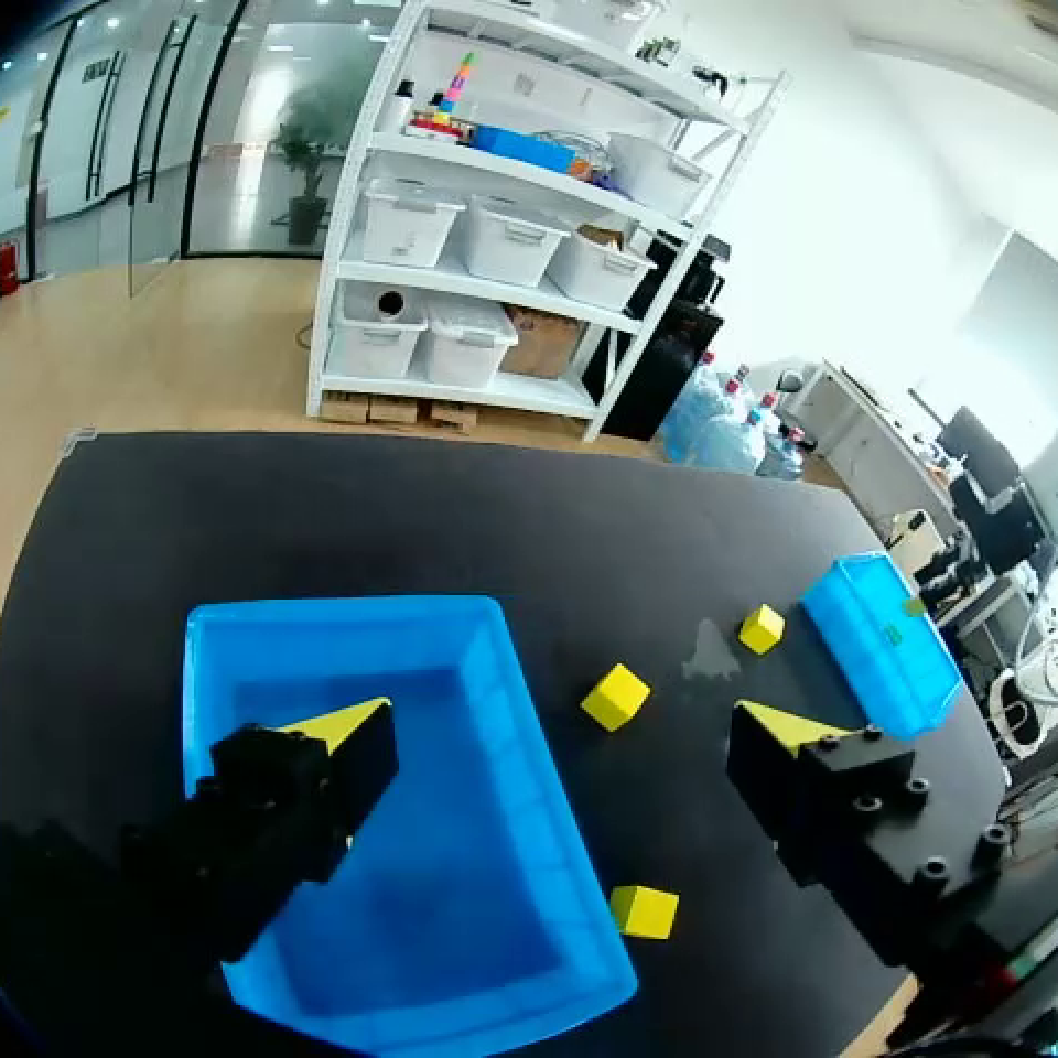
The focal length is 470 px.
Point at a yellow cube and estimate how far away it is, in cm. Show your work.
Pixel: (620, 693)
Opposite edges: (597, 719), (636, 677)
Size in the image = √((636 − 597)² + (719 − 677)²) = 57 px
Physical size ≈ 3.9 cm
Distance = focal length × physical size / size in the image = 470 × 3.9 / 57 = 32.2 cm
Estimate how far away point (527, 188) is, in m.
1.375
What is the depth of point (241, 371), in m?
1.391
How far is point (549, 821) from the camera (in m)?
0.197
